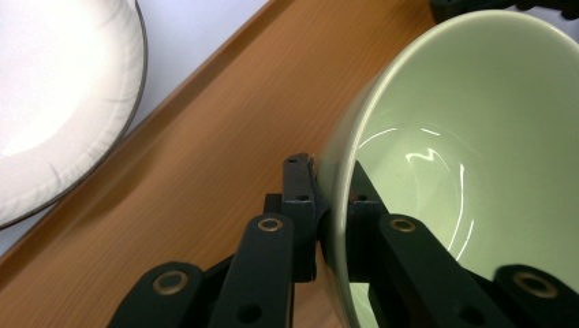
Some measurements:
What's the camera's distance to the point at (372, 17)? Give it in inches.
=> 8.7 inches
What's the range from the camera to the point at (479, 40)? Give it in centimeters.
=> 8.4 centimeters
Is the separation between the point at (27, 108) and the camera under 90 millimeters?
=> no
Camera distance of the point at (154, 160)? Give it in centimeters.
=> 17.2 centimeters
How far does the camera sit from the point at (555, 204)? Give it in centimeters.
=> 10.5 centimeters
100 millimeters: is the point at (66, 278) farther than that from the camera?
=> yes
